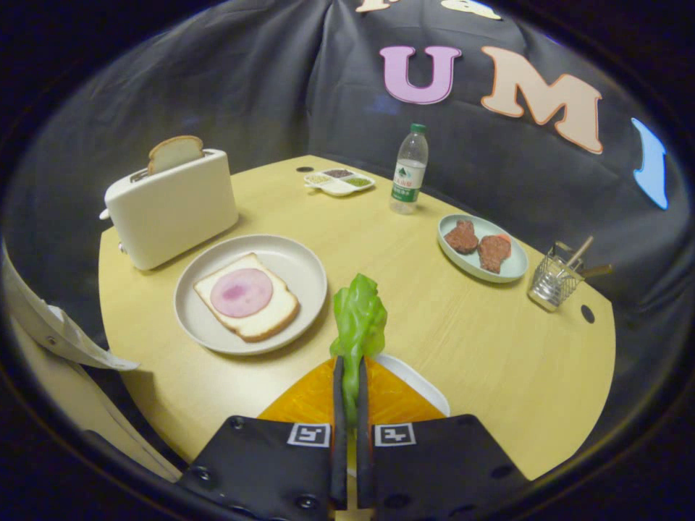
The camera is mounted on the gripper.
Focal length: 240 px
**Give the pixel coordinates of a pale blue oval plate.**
<513, 264>

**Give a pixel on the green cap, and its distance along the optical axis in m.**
<418, 129>, 0.373 m

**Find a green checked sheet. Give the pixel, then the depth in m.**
I can't answer that: there isn't a green checked sheet in the photo.

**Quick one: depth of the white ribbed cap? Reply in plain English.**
I don't see any white ribbed cap in this image.

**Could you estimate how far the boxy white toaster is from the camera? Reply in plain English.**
Looks like 0.293 m.

